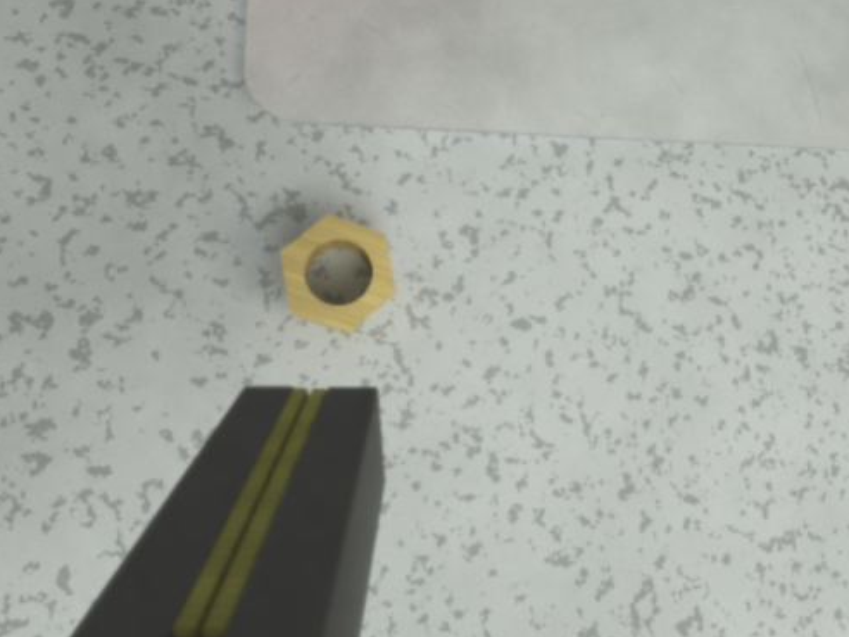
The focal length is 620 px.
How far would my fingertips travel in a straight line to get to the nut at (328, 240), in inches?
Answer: ~2.5 inches
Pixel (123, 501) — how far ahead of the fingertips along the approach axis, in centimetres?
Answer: ~3.1 centimetres
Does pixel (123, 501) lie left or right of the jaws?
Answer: left
